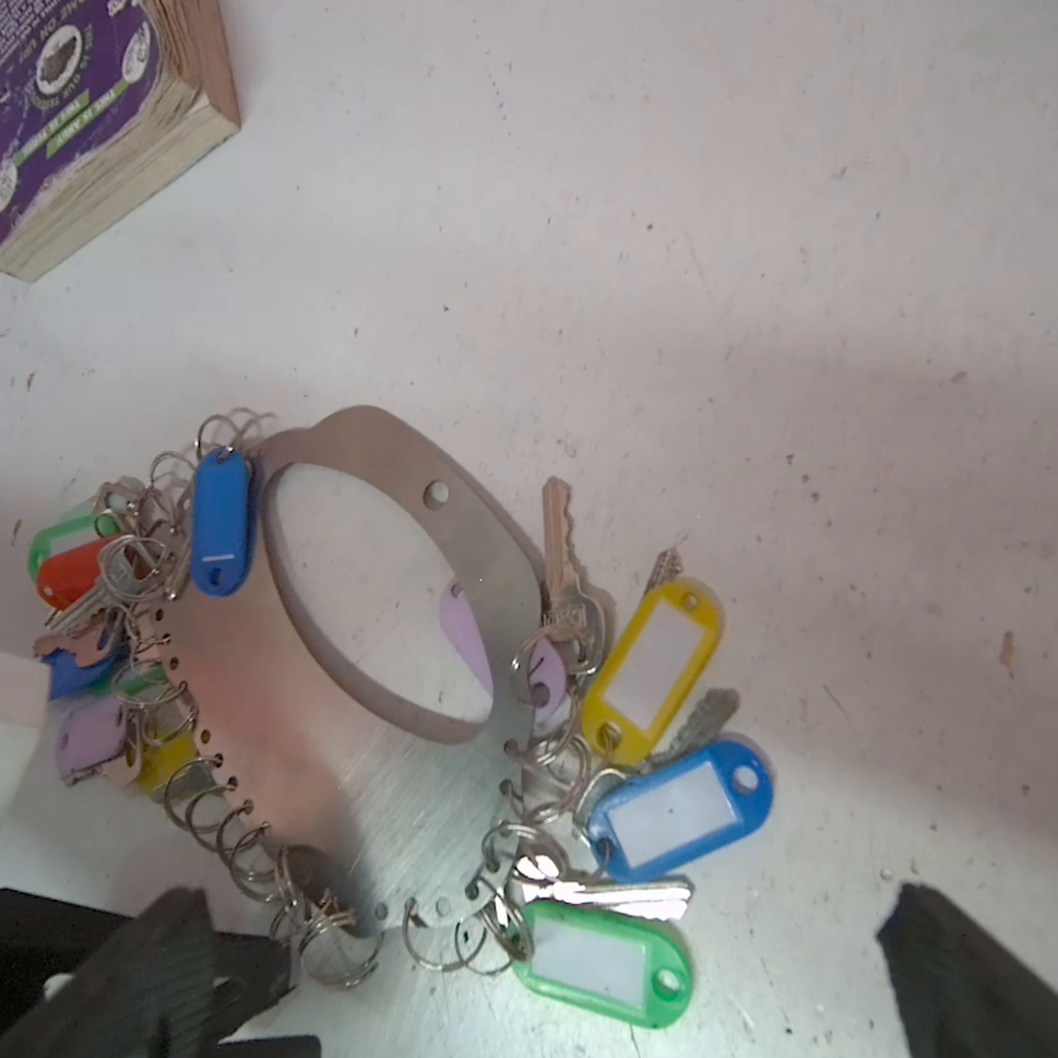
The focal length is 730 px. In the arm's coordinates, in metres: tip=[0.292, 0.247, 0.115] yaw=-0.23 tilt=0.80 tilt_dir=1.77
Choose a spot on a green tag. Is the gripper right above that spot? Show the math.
Green tag: at (608, 962)
Spot straight below the gripper: (693, 819)
Gap right in the picture ~ -0.023 m
Gap up in the picture ~ -0.033 m
Picture right, in the arm's axes = (cos(yaw), sin(yaw)) = (cos(-0.23), sin(-0.23)) = (0.974, -0.228)
Picture up, in the arm's axes = (-sin(yaw), cos(yaw)) = (0.228, 0.974)
Move = gap right * picture right + gap up * picture up = -0.023 * (0.974, -0.228) + (-0.033) * (0.228, 0.974) = (-0.030, -0.027) m
Goal = tip + move = (0.292, 0.247) + (-0.030, -0.027) = (0.262, 0.220) m
Length of the move = sqrt((-0.030)**2 + (-0.027)**2) = 0.040 m
Lined up (within 0.02 m)? 0.040 >= 0.02, so no
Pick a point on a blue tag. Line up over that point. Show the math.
Blue tag: at (681, 811)
Spot straight below the gripper: (693, 819)
Gap right in the picture ~ -0.002 m
Gap up in the picture ~ 0.001 m
Picture right, in the arm's axes = (cos(yaw), sin(yaw)) = (cos(-0.23), sin(-0.23)) = (0.974, -0.228)
Picture up, in the arm's axes = (-sin(yaw), cos(yaw)) = (0.228, 0.974)
Move = gap right * picture right + gap up * picture up = -0.002 * (0.974, -0.228) + 0.001 * (0.228, 0.974) = (-0.002, 0.001) m
Goal = tip + move = (0.292, 0.247) + (-0.002, 0.001) = (0.290, 0.248) m
Length of the move = sqrt((-0.002)**2 + 0.001**2) = 0.002 m
Lined up before moving (within 0.02 m)? 0.002 < 0.02, so yes
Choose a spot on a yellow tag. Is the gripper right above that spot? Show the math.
Yellow tag: at (666, 643)
Spot straight below the gripper: (693, 819)
Gap right in the picture ~ -0.004 m
Gap up in the picture ~ 0.041 m
Picture right, in the arm's axes = (cos(yaw), sin(yaw)) = (cos(-0.23), sin(-0.23)) = (0.974, -0.228)
Picture up, in the arm's axes = (-sin(yaw), cos(yaw)) = (0.228, 0.974)
Move = gap right * picture right + gap up * picture up = -0.004 * (0.974, -0.228) + 0.041 * (0.228, 0.974) = (0.005, 0.041) m
Goal = tip + move = (0.292, 0.247) + (0.005, 0.041) = (0.297, 0.288) m
Length of the move = sqrt(0.005**2 + 0.041**2) = 0.041 m
Lined up (within 0.02 m)? 0.041 >= 0.02, so no
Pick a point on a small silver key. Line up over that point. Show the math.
Small silver key: at (543, 880)
Spot straight below the gripper: (693, 819)
Gap right in the picture ~ -0.041 m
Gap up in the picture ~ -0.016 m
Picture right, in the arm's axes = (cos(yaw), sin(yaw)) = (cos(-0.23), sin(-0.23)) = (0.974, -0.228)
Picture up, in the arm's axes = (-sin(yaw), cos(yaw)) = (0.228, 0.974)
Move = gap right * picture right + gap up * picture up = -0.041 * (0.974, -0.228) + (-0.016) * (0.228, 0.974) = (-0.044, -0.006) m
Goal = tip + move = (0.292, 0.247) + (-0.044, -0.006) = (0.248, 0.241) m
Length of the move = sqrt((-0.044)**2 + (-0.006)**2) = 0.044 m
Lined up before moving (within 0.02 m)? 0.044 >= 0.02, so no
